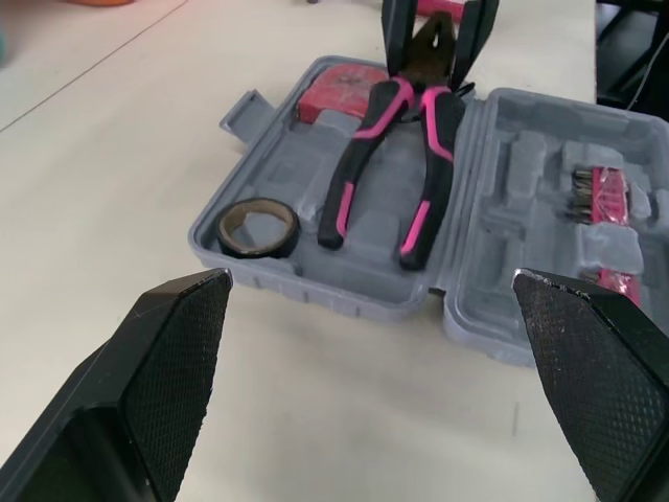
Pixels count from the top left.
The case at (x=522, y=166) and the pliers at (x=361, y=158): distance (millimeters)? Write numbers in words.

one hundred six millimetres

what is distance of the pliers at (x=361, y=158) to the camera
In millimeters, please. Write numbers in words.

two hundred two millimetres

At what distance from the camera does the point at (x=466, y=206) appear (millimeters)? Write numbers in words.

two hundred seventeen millimetres

